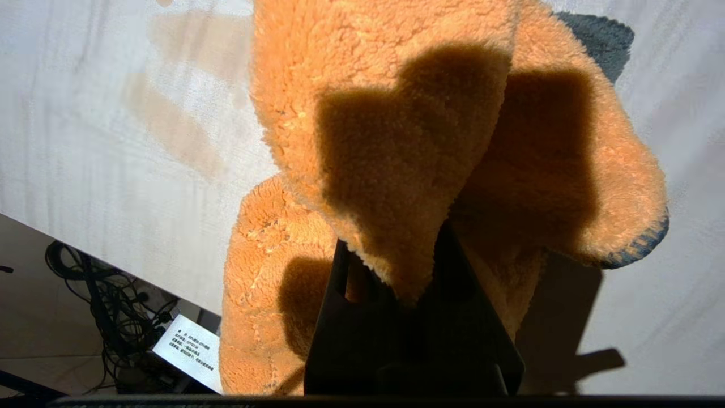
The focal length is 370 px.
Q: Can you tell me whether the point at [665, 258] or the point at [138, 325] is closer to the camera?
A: The point at [665, 258] is nearer the lens.
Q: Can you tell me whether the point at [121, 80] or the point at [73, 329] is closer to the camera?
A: The point at [121, 80] is nearer the lens.
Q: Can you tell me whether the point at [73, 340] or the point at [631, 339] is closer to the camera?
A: The point at [631, 339] is nearer the lens.
